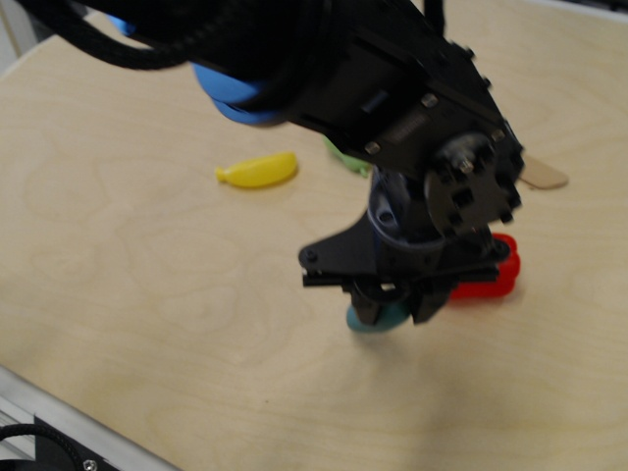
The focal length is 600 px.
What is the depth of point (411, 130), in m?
0.175
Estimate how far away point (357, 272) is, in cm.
29.1
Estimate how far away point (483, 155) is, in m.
0.192
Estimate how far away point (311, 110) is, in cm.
16.2
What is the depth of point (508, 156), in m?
0.226
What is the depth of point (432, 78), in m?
0.158
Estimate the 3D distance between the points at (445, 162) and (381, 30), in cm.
5.4
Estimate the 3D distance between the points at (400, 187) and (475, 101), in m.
0.064
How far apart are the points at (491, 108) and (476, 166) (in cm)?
2.2
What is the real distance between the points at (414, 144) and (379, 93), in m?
0.024
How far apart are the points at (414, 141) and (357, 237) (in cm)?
12.3
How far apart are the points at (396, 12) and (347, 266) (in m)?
0.146
